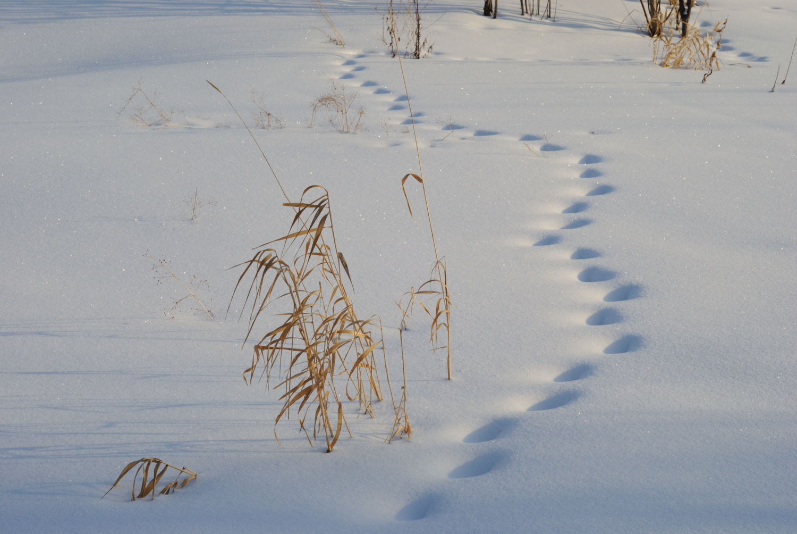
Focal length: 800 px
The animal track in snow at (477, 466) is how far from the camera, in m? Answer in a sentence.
From the lens, the animal track in snow at (477, 466) is about 1.69 metres away.
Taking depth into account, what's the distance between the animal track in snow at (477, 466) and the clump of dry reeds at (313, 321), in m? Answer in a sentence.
The estimated distance from the clump of dry reeds at (313, 321) to the animal track in snow at (477, 466) is 0.60 metres.
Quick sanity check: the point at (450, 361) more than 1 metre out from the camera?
yes
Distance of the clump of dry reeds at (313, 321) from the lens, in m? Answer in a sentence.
From the viewpoint of this photo, the clump of dry reeds at (313, 321) is 2.06 metres away.
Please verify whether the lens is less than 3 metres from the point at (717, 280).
yes
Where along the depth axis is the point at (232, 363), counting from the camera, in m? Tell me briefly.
The point at (232, 363) is at a depth of 2.04 metres.
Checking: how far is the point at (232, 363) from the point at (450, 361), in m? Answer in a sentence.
Measured point to point, the point at (232, 363) and the point at (450, 361) are 0.56 metres apart.
